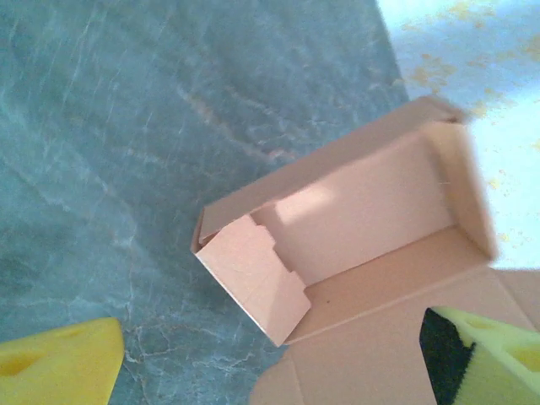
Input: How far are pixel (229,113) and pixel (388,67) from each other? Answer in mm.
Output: Roughly 288 mm
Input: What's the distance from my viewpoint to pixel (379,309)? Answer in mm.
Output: Roughly 207 mm
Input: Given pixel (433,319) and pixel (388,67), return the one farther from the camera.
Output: Pixel (388,67)
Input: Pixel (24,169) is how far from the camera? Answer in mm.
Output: Roughly 158 mm
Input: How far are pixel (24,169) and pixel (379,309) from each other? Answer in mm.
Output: Roughly 211 mm
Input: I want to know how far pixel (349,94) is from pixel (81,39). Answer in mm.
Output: Roughly 273 mm
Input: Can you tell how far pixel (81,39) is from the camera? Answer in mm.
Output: Roughly 174 mm
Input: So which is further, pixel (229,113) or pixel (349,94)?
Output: Pixel (349,94)
